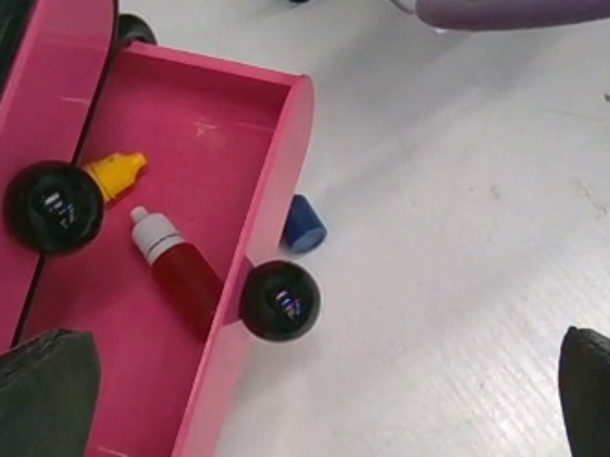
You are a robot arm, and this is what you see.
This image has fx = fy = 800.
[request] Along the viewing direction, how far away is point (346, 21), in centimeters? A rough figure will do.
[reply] 44 centimeters from the camera.
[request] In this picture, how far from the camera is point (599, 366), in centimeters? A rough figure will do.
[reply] About 12 centimeters.
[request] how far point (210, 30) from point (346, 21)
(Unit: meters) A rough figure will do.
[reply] Somewhere around 0.08 meters.
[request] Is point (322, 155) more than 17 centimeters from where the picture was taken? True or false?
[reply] true
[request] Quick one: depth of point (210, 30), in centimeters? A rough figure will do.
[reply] That's 45 centimeters.
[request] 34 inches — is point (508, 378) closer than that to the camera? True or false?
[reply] true
